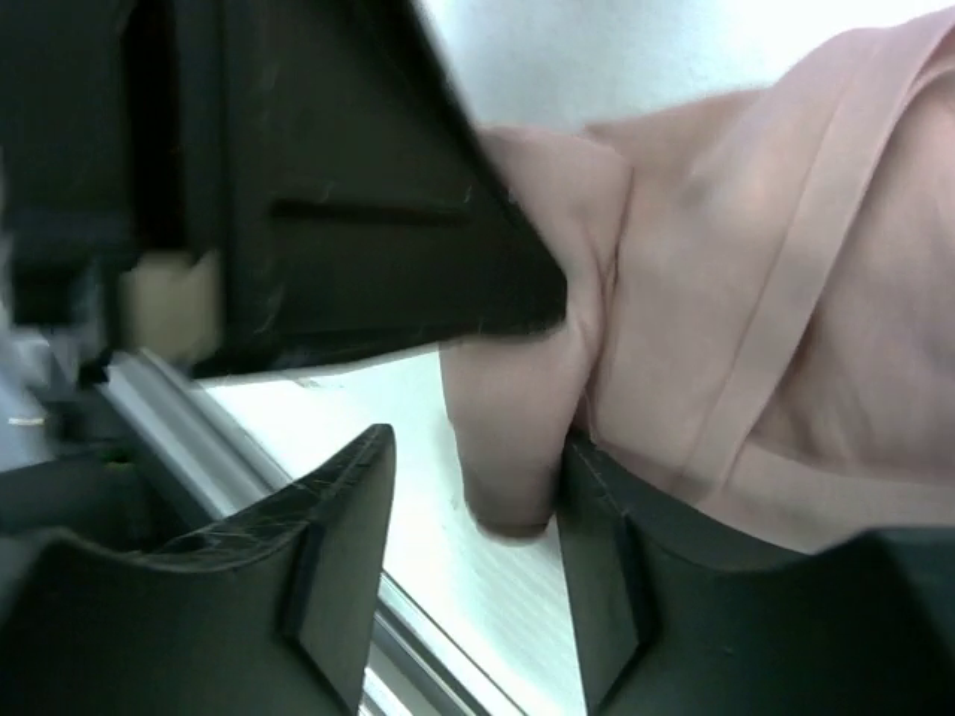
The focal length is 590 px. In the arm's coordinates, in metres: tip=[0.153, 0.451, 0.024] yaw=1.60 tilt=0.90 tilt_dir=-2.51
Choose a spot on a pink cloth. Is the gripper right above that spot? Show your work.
Pink cloth: at (751, 242)
Where the gripper would land: (462, 429)
Gap right in the image ≈ 0.064 m
Gap up in the image ≈ 0.047 m
Image right, in the arm's axes = (cos(yaw), sin(yaw)) = (cos(1.60), sin(1.60)) = (-0.029, 1.000)
Image up, in the arm's axes = (-sin(yaw), cos(yaw)) = (-1.000, -0.029)
Move = gap right * image right + gap up * image up = 0.064 * (-0.029, 1.000) + 0.047 * (-1.000, -0.029) = (-0.049, 0.063) m
Goal = tip + move = (0.153, 0.451) + (-0.049, 0.063) = (0.104, 0.514) m
Distance to move = sqrt((-0.049)^2 + 0.063^2) = 0.080 m
Lined up (within 0.02 m)? 0.080 >= 0.02, so no
